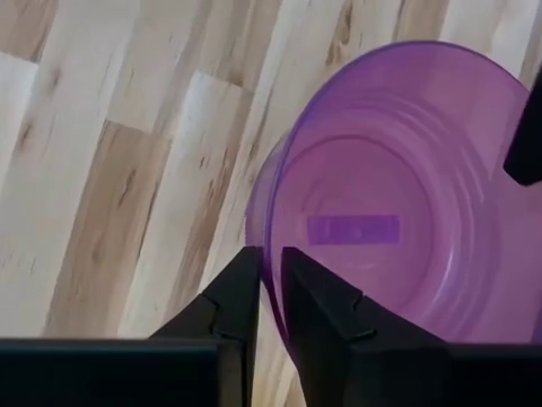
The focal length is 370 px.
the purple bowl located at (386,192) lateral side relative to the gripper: Right.
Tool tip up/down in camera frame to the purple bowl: Up.
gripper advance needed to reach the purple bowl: 4.2 cm.
